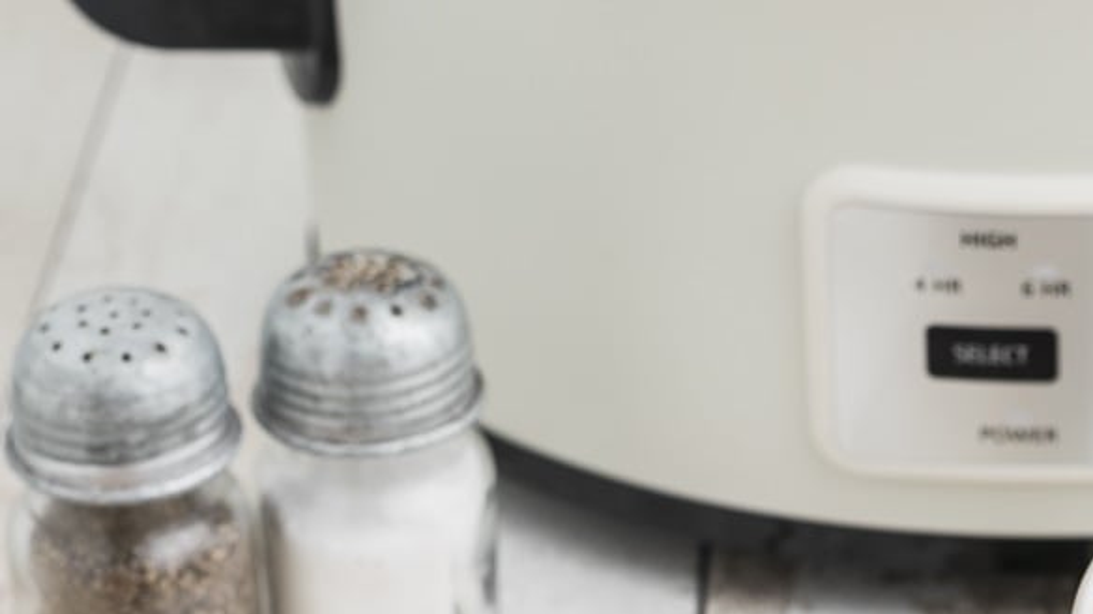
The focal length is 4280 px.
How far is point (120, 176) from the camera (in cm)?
104.1
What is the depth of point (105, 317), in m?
0.787
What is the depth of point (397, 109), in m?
0.851
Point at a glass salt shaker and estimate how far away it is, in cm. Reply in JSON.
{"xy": [371, 502], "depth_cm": 82.9}
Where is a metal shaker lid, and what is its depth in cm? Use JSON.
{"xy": [364, 356], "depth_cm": 80.2}
